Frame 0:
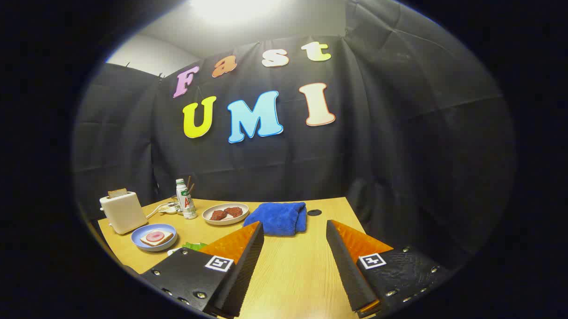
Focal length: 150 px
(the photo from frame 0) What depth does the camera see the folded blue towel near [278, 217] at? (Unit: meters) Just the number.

0.427

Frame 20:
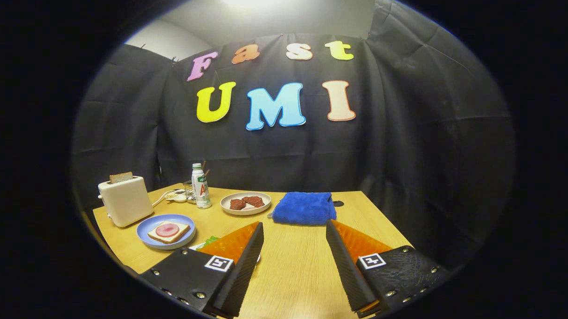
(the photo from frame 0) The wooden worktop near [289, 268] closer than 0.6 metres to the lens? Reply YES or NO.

YES

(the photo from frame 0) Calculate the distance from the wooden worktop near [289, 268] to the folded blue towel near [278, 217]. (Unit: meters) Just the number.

0.193

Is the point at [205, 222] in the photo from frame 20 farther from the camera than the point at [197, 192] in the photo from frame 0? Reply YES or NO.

NO

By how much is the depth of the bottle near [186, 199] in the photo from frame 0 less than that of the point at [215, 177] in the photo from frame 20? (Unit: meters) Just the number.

0.365

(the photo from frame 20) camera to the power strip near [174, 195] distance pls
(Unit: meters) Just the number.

0.617

